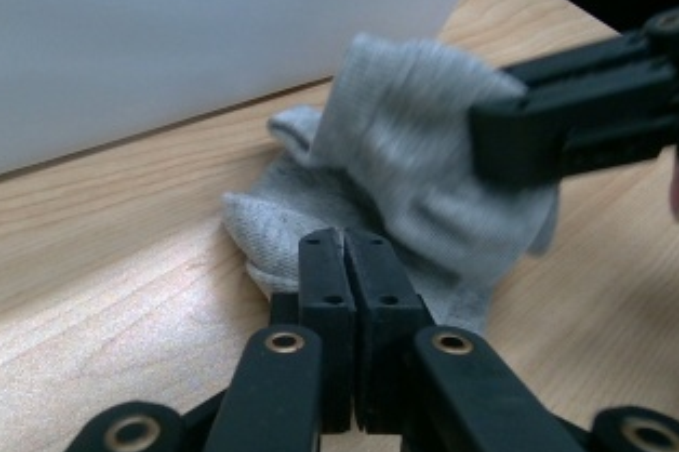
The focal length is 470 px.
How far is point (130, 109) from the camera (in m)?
0.150
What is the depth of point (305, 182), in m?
0.159
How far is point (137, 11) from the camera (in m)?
0.125
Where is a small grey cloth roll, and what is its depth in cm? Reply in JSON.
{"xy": [373, 169], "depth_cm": 13.0}
